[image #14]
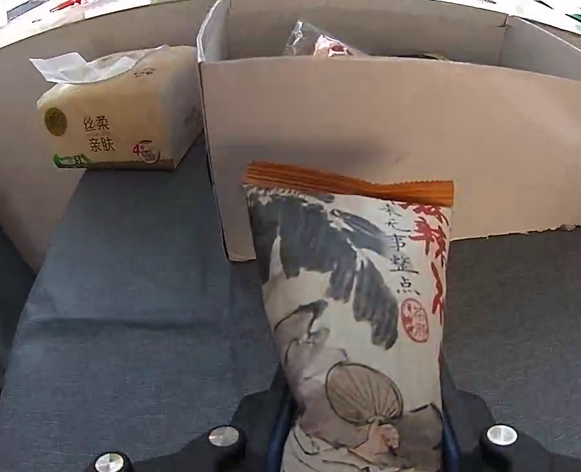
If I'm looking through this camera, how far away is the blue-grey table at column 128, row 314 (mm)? about 206 mm
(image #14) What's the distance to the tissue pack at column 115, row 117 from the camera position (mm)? about 276 mm
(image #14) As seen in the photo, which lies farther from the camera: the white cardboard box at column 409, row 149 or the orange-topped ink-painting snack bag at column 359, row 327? the white cardboard box
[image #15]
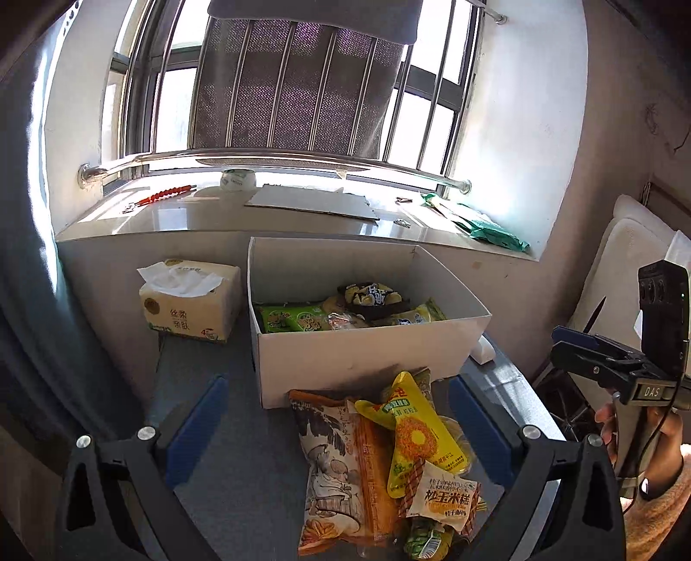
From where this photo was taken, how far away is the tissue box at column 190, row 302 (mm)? about 298 mm
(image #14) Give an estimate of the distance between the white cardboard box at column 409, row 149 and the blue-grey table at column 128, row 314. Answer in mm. about 176 mm
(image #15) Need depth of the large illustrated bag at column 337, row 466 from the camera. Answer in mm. about 196 mm
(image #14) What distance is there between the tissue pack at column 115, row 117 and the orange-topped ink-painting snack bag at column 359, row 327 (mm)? about 267 mm
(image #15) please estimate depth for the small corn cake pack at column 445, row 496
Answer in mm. about 164 mm
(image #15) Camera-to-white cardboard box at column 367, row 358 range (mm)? about 269 mm
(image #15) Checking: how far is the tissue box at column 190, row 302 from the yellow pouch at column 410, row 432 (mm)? about 291 mm
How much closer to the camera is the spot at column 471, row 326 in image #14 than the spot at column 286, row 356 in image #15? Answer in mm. 43 mm
